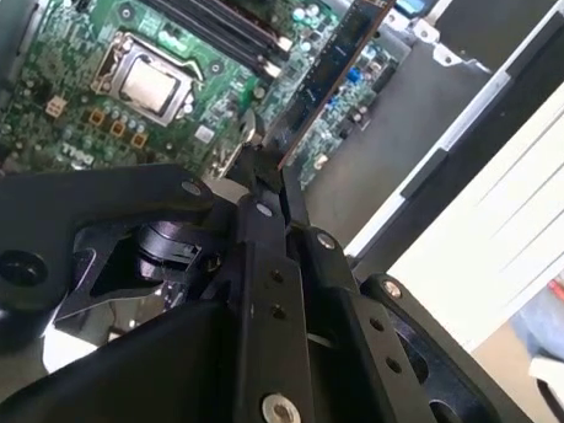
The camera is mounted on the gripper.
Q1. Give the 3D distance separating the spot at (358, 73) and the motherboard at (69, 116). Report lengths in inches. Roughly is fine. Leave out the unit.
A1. 9

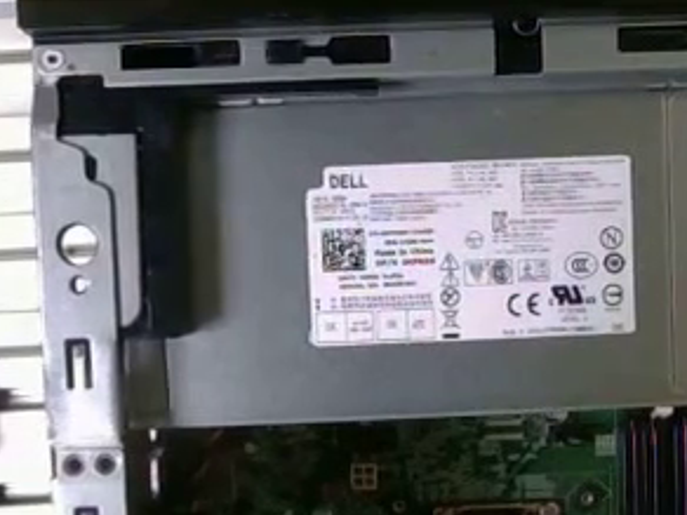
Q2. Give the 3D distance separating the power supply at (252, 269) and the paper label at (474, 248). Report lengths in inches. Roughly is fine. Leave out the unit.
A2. 2

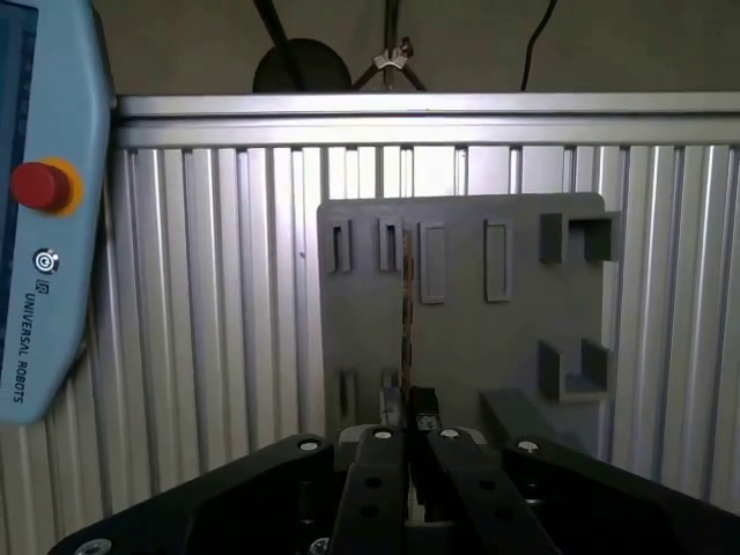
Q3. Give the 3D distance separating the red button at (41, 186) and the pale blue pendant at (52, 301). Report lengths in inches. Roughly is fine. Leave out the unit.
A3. 3

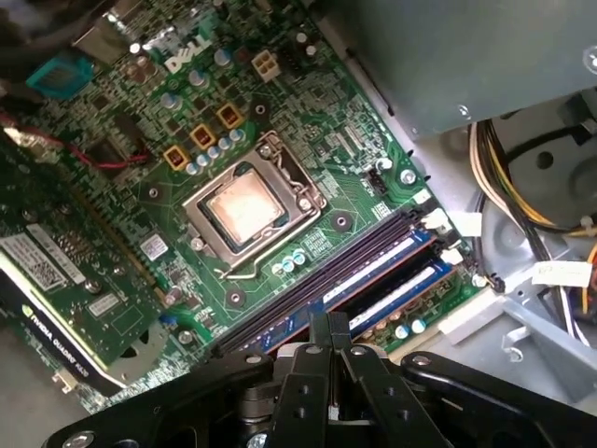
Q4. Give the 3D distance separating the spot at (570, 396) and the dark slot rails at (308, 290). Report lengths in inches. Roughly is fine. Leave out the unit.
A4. 7

